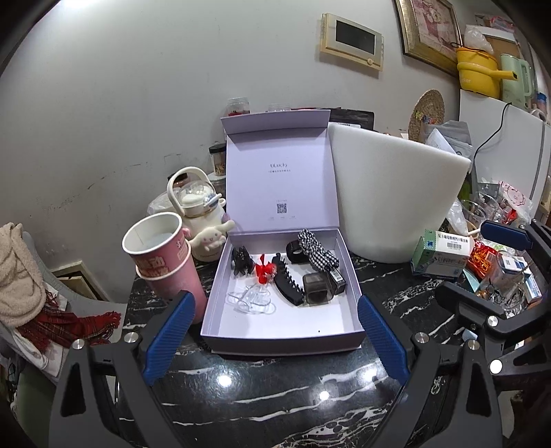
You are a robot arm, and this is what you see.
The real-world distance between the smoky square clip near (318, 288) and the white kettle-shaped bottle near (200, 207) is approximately 24.5 cm.
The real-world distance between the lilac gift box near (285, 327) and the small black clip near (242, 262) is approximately 15.2 cm.
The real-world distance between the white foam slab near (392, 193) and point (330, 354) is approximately 27.7 cm.
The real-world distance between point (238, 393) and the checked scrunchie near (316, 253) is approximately 25.6 cm.
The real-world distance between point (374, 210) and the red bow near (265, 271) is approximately 22.6 cm.
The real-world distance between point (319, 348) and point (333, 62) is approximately 72.3 cm.
